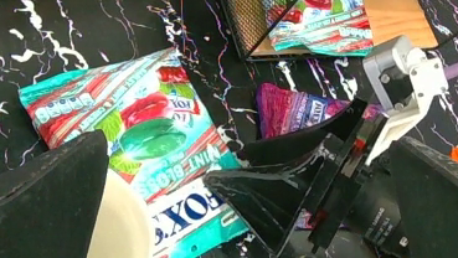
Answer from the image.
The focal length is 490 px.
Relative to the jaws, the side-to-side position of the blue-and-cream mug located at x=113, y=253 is 6.9 cm to the left.
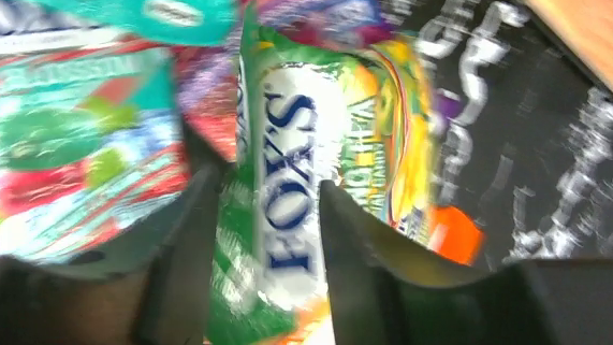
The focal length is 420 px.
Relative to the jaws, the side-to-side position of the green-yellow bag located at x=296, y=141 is 1.1 cm to the right.
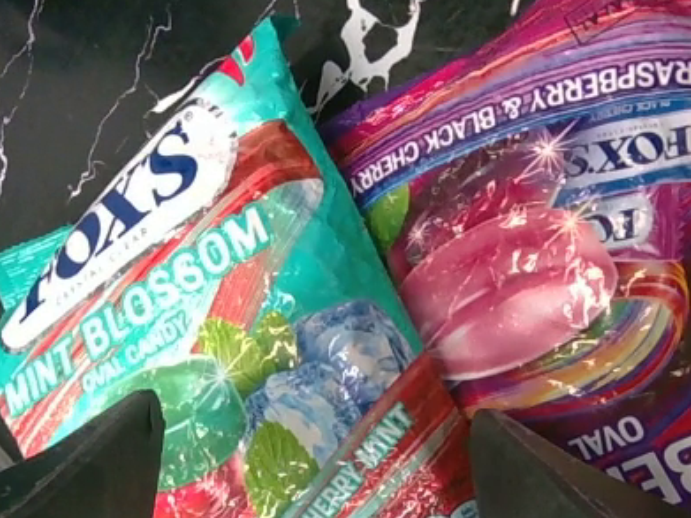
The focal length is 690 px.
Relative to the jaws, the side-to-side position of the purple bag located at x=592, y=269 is 5.6 cm to the right.
